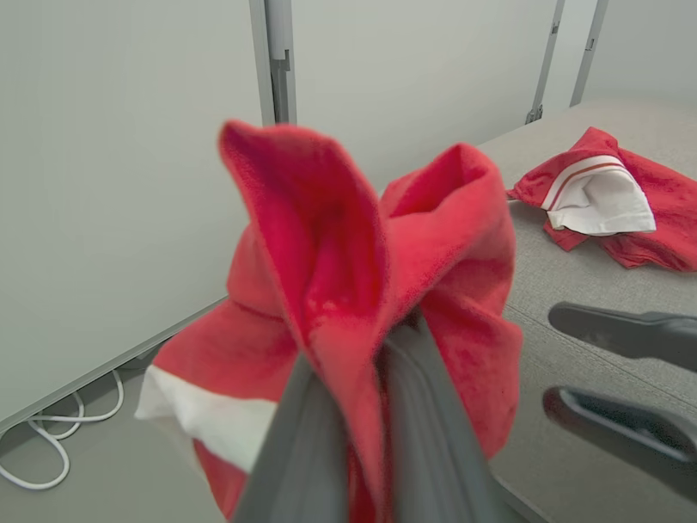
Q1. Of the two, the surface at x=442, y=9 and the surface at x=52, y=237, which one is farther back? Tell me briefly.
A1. The surface at x=442, y=9 is further away.

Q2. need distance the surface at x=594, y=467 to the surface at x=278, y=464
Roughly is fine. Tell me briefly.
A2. Close to 426 mm.

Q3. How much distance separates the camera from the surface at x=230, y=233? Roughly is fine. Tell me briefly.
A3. I'd say 774 mm.

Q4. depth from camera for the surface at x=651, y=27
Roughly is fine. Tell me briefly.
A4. Somewhere near 1095 mm.

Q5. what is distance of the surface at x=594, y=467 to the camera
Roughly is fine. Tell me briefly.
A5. I'd say 373 mm.

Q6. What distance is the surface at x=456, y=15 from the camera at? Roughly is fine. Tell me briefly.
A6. Approximately 954 mm.

